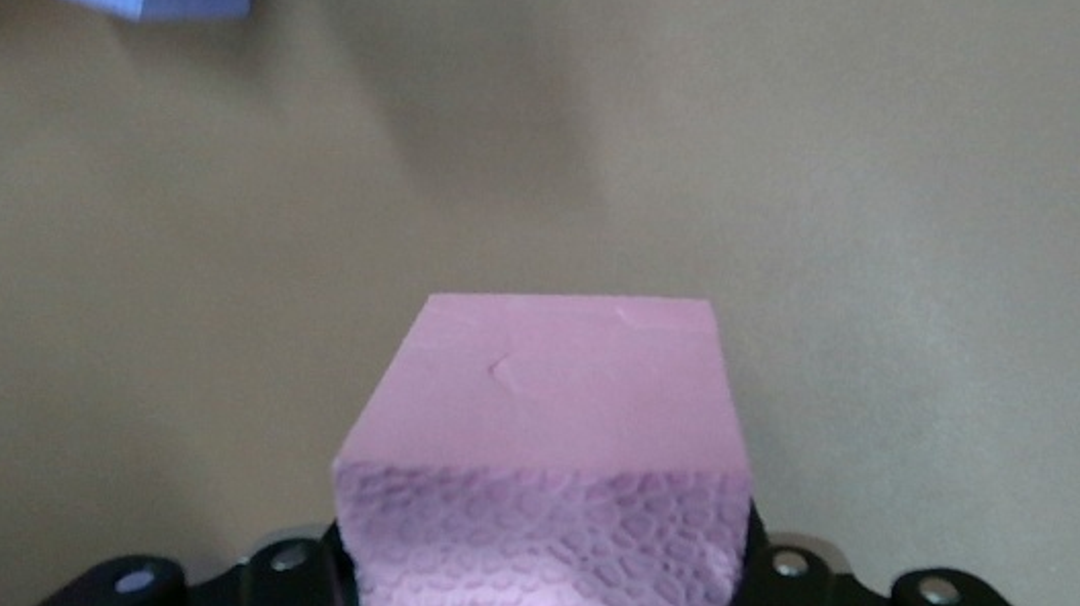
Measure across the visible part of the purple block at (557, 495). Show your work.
True size ~ 5.8 cm
Opposite edges: (337, 495), (749, 495)
Apparent size = 749 - 337 = 412 px
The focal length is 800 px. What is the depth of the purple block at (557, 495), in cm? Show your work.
Distance from the camera = focal length * true size / apparent size = 800 * 5.8 / 412 = 11.3 cm
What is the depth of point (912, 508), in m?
0.33
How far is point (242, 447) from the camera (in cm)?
34.0
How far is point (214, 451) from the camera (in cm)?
34.2
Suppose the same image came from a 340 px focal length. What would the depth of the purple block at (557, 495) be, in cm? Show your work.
Distance from the camera = focal length * true size / apparent size = 340 * 5.8 / 412 = 4.8 cm
